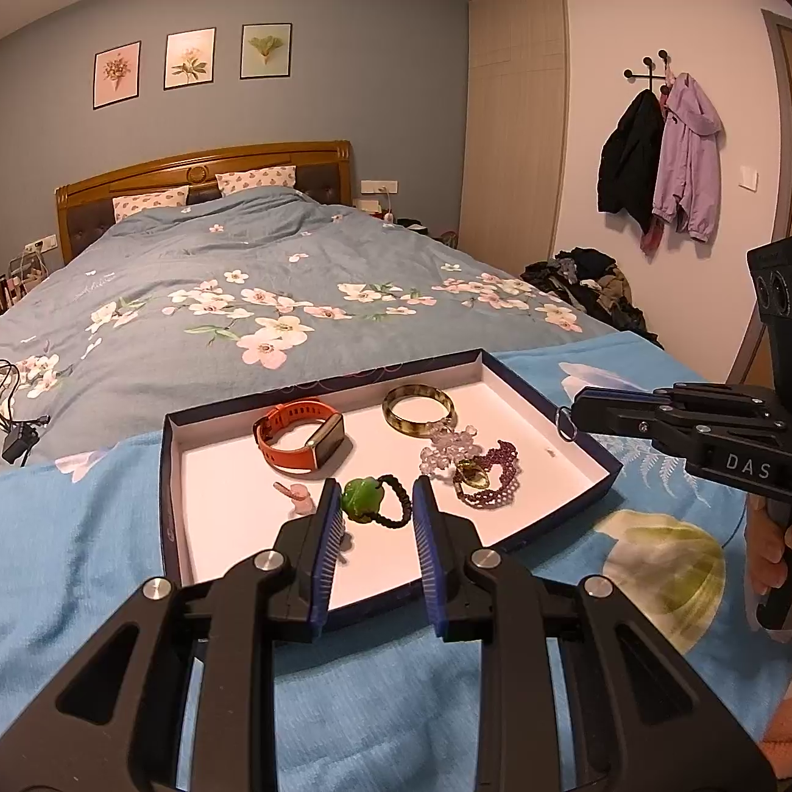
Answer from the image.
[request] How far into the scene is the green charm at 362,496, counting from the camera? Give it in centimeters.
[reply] 11.7 centimeters
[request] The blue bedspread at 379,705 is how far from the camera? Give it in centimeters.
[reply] 13.4 centimeters
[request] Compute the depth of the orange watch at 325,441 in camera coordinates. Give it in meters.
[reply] 0.262 meters
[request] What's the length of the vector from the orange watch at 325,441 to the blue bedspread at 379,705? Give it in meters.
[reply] 0.176 meters
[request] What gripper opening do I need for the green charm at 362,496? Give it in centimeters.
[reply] 1.3 centimeters
